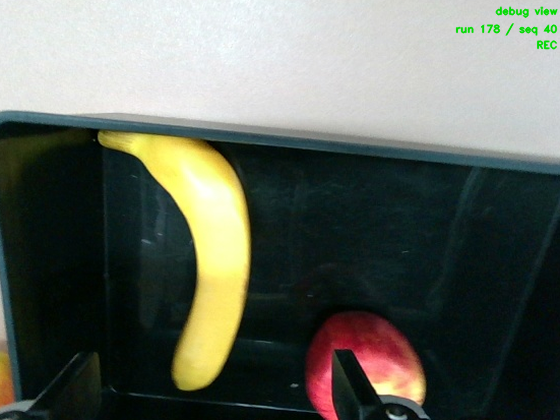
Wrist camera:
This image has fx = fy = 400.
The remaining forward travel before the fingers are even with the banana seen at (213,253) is seven centimetres.
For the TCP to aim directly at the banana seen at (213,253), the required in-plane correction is one centimetre to the left and three centimetres up.
